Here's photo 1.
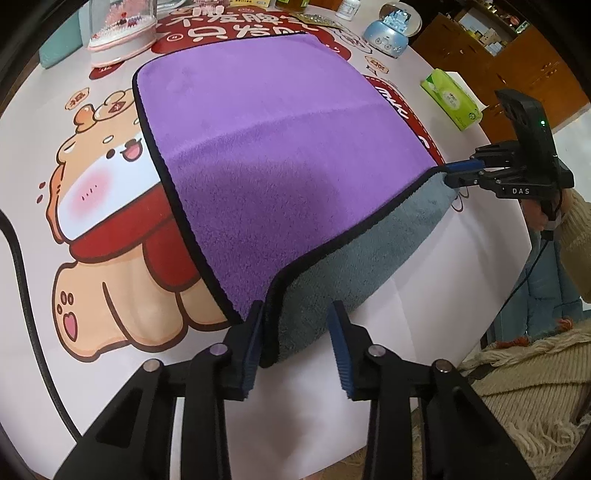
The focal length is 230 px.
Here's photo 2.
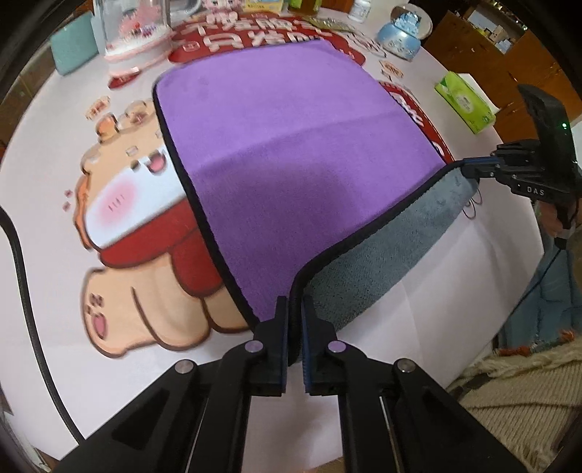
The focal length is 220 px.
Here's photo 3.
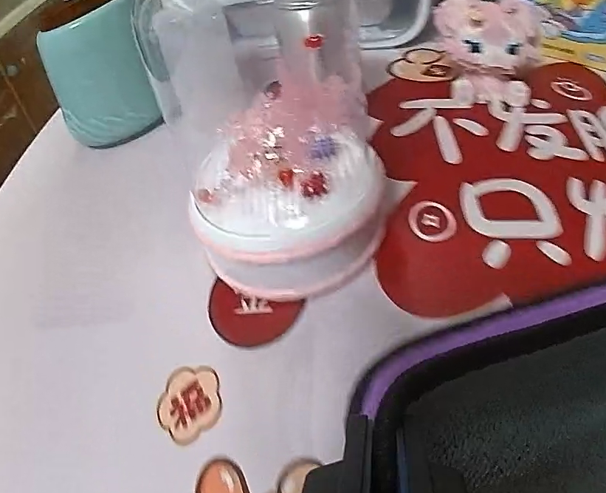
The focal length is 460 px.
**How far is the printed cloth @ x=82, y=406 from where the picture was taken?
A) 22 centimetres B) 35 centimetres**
A)

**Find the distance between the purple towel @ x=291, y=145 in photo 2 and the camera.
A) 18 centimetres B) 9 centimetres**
A)

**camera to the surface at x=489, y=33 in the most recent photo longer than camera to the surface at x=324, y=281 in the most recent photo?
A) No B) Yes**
B)

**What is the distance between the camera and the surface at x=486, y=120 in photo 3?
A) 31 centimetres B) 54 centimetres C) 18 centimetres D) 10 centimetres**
A)

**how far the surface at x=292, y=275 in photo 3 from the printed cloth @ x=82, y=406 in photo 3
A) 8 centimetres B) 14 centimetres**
B)

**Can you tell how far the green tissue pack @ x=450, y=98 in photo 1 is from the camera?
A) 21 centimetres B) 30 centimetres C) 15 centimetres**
B)

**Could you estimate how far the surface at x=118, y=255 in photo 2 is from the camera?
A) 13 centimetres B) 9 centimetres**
A)

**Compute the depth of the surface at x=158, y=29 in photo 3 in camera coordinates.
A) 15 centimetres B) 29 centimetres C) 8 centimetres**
A)

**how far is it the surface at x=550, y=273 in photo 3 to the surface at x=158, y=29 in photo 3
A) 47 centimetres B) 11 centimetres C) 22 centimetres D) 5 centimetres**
C)

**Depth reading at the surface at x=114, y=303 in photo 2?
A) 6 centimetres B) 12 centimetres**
B)

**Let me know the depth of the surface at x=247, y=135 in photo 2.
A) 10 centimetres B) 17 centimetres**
B)

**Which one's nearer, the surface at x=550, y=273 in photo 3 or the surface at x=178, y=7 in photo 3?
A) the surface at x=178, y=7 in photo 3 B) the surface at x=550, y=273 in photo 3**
A)

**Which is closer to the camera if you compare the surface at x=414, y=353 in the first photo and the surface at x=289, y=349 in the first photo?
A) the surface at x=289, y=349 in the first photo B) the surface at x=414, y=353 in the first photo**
A)

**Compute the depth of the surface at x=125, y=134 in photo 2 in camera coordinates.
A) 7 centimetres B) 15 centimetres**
B)

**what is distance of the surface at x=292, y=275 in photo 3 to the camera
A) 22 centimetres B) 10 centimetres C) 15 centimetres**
A)

